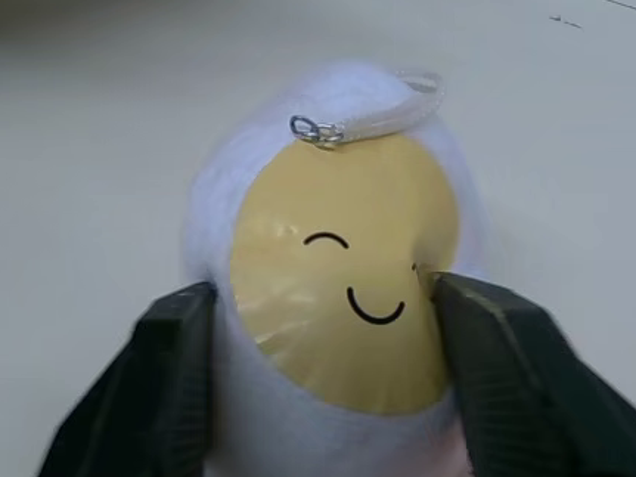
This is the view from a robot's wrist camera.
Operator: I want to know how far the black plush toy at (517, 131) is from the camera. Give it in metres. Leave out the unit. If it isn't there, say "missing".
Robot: missing
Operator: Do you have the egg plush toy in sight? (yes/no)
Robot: yes
